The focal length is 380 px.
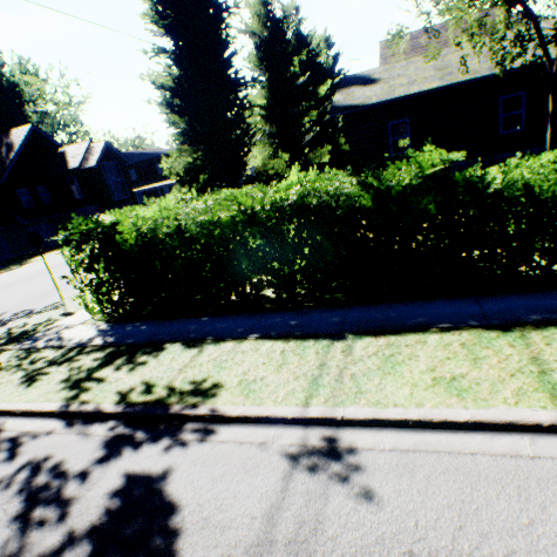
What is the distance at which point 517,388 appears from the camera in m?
3.97

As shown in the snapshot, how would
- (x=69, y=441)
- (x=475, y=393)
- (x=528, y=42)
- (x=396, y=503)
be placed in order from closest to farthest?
(x=396, y=503)
(x=475, y=393)
(x=69, y=441)
(x=528, y=42)

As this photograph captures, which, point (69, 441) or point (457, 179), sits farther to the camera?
point (457, 179)

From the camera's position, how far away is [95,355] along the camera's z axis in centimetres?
757

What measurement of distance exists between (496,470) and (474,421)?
57cm

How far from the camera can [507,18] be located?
33.0ft

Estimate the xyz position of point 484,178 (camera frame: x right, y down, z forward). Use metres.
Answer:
(3.48, -1.65, 6.33)

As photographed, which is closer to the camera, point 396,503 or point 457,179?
point 396,503

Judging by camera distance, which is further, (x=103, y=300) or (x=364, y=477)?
(x=103, y=300)

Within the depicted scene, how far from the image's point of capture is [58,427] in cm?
554

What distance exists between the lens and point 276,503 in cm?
338

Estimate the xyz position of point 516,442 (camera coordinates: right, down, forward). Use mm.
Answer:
(2319, 1605, 3430)

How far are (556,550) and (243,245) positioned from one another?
20.9ft

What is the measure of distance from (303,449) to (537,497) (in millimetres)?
2177

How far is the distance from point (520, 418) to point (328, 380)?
2222mm

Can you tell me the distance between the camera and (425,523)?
2868 mm

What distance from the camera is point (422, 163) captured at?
249 inches

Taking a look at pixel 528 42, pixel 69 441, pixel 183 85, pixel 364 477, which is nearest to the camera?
pixel 364 477

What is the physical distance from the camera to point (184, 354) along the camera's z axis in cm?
671

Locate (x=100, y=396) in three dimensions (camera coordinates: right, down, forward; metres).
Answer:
(-2.80, 1.89, 5.90)

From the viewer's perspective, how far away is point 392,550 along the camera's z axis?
2.72m

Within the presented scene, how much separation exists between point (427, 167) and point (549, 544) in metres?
5.41

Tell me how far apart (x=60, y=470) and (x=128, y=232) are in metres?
5.52
